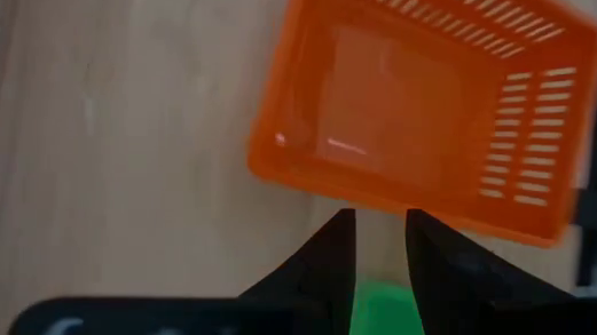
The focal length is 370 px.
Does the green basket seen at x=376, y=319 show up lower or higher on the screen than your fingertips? Lower.
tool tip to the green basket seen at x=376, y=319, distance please 12.8 centimeters.
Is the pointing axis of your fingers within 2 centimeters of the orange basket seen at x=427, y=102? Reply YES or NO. NO.
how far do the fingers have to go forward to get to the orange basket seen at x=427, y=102 12.2 centimeters.
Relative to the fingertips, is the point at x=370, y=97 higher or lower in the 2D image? Higher.
